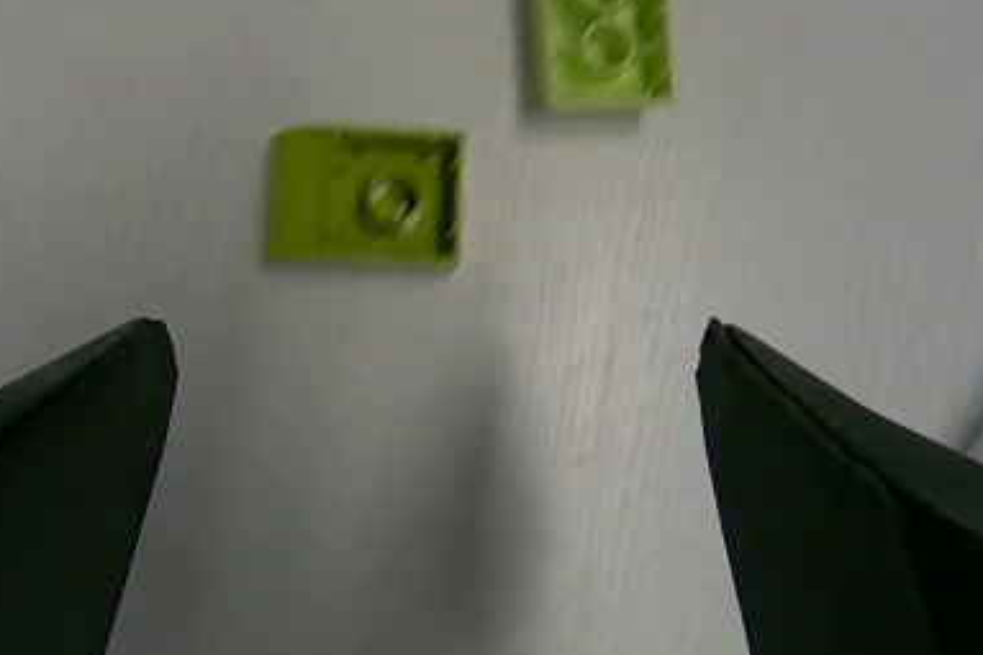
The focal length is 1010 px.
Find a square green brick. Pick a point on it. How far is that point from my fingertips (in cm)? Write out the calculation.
Where the fingertips would meet: at (432, 348), depth ≈ 14.9 cm
Square green brick: at (358, 196), depth ≈ 23.5 cm
Ahead = object depth − fingertip depth = 23.5 − 14.9 = 8.6 cm
Right of the fingertips ≈ -2.1 cm
Down from the fingertips ≈ -2.6 cm
Straight-line distance = √(ahead² + right² + down²) = √(8.6² + (-2.1)² + (-2.6)²) = 9.2 cm
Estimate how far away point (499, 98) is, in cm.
25.9
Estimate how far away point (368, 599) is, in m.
0.239
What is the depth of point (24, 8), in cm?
25.2
